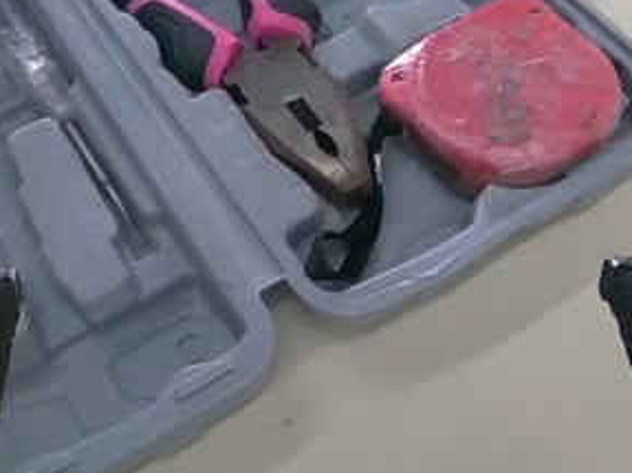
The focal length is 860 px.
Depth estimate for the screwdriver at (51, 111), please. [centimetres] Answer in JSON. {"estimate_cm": 25.1}
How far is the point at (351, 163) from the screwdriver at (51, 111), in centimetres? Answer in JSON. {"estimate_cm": 9.0}
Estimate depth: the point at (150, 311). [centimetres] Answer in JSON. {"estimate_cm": 22.1}
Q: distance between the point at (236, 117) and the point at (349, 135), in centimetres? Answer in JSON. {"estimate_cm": 3.2}
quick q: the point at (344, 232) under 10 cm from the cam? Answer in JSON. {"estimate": false}
